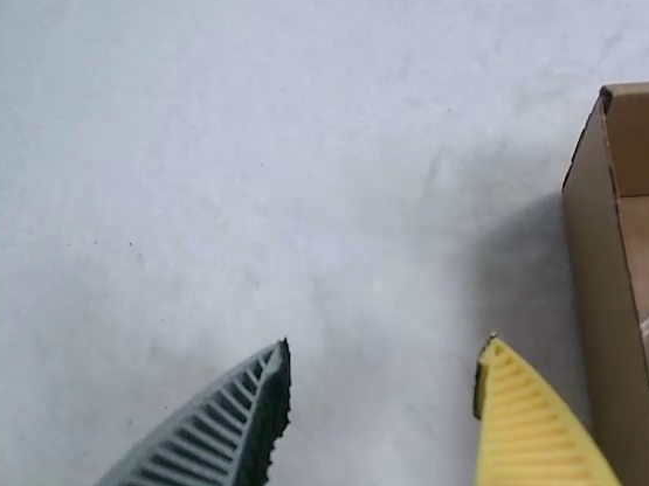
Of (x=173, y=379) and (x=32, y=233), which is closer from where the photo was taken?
(x=173, y=379)

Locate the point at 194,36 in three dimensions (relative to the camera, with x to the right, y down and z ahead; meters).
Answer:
(-0.067, -0.106, 0.276)

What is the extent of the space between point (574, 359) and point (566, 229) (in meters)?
0.048

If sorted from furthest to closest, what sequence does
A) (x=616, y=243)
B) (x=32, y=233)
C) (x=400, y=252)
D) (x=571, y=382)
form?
(x=32, y=233)
(x=400, y=252)
(x=571, y=382)
(x=616, y=243)

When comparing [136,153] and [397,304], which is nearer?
[397,304]

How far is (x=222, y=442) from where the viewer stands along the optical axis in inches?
3.51

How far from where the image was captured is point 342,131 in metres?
0.232

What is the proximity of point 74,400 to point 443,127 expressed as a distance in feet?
0.586

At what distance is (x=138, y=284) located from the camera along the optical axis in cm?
20.9

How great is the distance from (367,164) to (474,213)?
4.8cm

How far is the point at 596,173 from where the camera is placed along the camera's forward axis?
0.156 metres

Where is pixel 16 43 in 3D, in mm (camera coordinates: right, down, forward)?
(-170, -110, 296)

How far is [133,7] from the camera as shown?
0.972 feet

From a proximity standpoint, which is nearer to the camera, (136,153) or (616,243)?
(616,243)

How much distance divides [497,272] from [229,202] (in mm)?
110

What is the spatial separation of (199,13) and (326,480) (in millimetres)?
241

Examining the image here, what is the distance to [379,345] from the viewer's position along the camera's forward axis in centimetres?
18.3

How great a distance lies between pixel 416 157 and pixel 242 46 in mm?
112

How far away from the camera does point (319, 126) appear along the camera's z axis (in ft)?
0.770

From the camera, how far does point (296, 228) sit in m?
0.211

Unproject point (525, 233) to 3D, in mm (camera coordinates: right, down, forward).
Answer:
(74, -4, 196)

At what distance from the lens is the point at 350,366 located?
0.594 ft

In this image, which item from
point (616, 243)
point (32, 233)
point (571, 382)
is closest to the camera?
point (616, 243)
